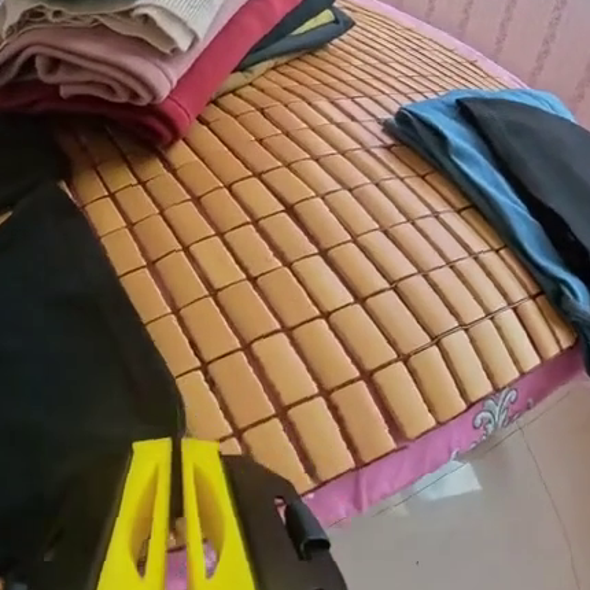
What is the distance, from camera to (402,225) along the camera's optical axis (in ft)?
0.93

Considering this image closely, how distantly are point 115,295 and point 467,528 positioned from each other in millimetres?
804

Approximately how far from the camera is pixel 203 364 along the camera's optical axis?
0.20 metres

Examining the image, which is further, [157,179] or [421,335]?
[157,179]

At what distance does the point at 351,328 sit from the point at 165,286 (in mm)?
114

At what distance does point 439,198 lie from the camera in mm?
313

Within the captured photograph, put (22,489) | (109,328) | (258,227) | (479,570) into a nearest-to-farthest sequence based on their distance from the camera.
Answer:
(22,489) < (109,328) < (258,227) < (479,570)

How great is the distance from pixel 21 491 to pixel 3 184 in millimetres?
273

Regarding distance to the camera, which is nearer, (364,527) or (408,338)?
(408,338)

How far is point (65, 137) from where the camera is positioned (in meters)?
0.33

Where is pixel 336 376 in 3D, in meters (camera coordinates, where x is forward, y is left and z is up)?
(0.209, -0.023, -0.042)

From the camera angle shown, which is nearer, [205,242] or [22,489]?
[22,489]

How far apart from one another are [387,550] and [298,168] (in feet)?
2.21

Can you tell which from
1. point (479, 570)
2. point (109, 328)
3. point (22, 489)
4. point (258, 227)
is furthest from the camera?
point (479, 570)

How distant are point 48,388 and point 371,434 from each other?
18.1 centimetres

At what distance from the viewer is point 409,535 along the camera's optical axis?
0.65m

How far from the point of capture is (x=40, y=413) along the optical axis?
0.17m

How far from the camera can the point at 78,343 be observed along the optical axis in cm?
20.1

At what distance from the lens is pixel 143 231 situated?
0.26 metres

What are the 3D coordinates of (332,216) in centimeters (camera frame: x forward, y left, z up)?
(27.9, -2.7, 5.5)

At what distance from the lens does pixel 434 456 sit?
0.23 m

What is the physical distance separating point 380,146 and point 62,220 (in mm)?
266

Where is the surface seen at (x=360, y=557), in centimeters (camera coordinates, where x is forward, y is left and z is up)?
(61.2, -15.2, -46.6)
